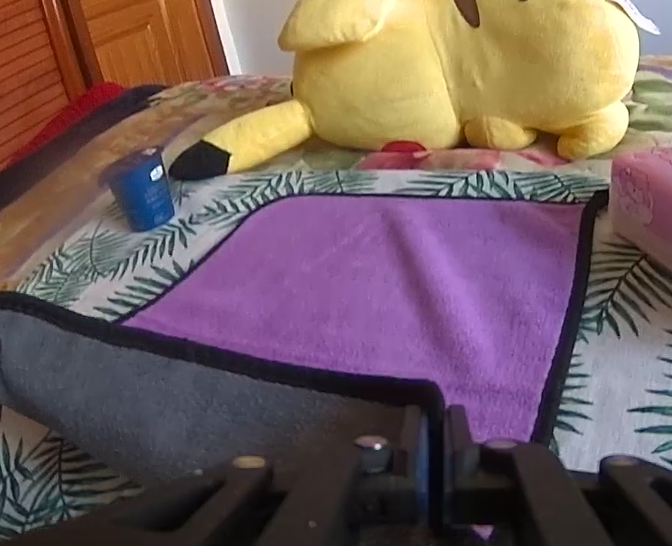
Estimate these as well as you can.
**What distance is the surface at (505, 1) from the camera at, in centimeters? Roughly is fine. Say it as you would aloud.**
forty-eight centimetres

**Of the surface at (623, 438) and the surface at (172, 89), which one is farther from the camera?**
the surface at (172, 89)

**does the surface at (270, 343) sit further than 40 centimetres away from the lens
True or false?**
false

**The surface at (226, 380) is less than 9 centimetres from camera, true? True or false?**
false

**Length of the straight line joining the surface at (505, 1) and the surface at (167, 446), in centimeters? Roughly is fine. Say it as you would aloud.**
forty-nine centimetres

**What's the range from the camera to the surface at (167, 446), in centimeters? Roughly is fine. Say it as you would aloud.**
nineteen centimetres

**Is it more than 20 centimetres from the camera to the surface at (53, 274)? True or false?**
true

